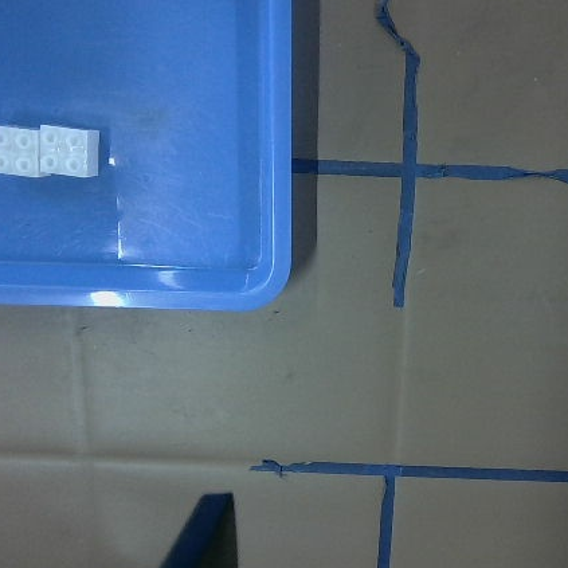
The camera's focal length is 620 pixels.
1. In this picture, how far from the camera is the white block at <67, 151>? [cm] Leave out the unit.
41.9
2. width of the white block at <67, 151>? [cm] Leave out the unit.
3.7
